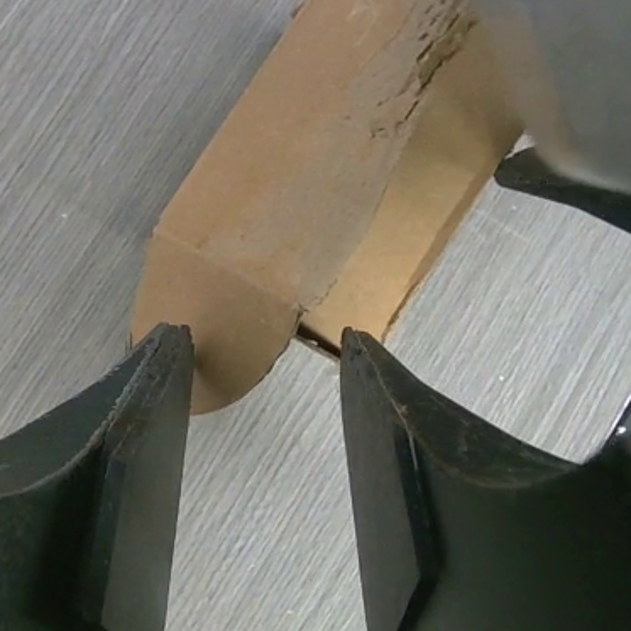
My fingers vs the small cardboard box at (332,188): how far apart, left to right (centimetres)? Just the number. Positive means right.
1.5

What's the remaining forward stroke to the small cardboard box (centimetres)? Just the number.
2.4

